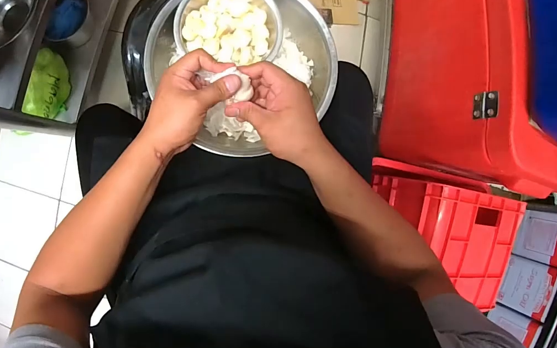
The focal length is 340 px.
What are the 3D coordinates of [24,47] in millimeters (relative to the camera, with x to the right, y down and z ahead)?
(-462, -230, 466)

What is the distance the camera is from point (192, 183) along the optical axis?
525mm

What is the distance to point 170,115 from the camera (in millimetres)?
372

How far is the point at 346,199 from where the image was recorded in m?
0.44

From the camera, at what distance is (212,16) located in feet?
1.68

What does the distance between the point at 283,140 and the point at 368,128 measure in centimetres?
30.6

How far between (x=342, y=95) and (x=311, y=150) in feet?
0.78

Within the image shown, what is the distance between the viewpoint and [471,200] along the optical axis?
698 mm

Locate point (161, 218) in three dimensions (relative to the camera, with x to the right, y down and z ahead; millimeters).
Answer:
(-153, 61, 428)

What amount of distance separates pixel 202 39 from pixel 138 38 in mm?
130

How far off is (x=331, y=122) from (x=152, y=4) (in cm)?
39.6

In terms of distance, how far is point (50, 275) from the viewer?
0.31 meters

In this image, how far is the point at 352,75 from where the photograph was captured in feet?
2.09

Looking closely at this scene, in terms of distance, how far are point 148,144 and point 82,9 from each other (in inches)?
24.43

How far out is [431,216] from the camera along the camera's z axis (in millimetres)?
702

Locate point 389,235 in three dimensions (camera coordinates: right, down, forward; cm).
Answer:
(14.8, 8.2, 43.0)

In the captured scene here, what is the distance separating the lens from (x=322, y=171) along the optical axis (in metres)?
0.42
